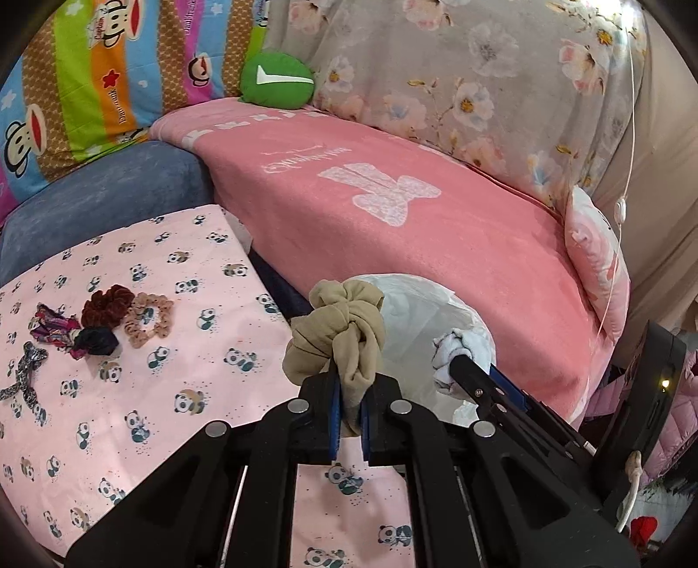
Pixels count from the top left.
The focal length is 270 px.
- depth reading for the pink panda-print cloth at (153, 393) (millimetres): 213
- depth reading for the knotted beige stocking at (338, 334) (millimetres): 115
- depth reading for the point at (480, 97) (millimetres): 683
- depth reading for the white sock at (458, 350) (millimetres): 189
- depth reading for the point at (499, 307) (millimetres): 386
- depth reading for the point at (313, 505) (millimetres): 183
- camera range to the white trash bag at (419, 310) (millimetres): 435
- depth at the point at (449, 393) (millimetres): 191
